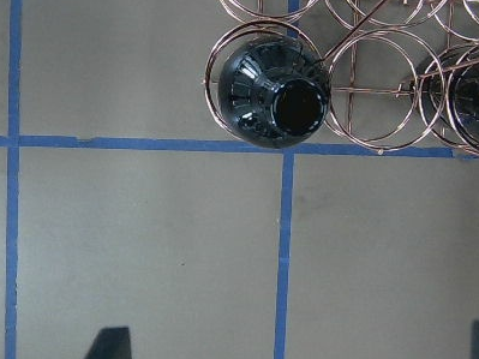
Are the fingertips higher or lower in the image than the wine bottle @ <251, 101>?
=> Lower.
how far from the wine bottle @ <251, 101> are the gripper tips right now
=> 18 cm.
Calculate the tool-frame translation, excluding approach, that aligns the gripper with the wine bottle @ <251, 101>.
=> 2 cm left; 6 cm up.
